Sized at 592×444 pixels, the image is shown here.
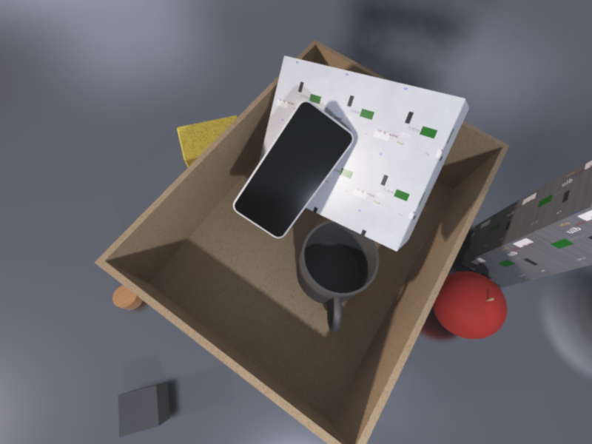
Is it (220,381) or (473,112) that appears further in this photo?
(473,112)

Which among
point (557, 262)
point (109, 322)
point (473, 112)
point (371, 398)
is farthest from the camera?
point (473, 112)

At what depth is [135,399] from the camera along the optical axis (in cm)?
33.2

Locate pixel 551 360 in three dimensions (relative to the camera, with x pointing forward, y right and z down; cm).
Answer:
(41.7, 34.5, 18.6)

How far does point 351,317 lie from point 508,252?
211 millimetres

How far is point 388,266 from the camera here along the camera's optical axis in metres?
0.446

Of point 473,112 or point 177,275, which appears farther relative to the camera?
point 473,112

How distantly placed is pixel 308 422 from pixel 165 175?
1.272 feet

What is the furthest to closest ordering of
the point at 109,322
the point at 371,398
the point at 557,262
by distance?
the point at 109,322 → the point at 557,262 → the point at 371,398

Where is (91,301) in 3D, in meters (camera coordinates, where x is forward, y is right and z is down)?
(0.402, -0.266, 0.103)

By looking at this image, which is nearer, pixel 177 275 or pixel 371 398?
pixel 371 398

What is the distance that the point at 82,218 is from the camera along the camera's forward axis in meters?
0.442

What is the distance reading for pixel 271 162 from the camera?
0.338 meters

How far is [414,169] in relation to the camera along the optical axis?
0.309 metres

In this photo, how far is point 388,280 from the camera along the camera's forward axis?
1.440 feet

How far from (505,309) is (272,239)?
0.305 metres

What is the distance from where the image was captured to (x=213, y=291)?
1.361 feet

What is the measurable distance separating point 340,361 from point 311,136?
0.917ft

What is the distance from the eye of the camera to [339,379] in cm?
38.6

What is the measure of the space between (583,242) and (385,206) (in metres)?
0.196

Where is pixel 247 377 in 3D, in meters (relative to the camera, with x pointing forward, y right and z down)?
(0.276, -0.043, 0.139)

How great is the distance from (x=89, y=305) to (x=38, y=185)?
0.205 m

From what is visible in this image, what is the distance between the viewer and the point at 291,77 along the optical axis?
0.362 metres
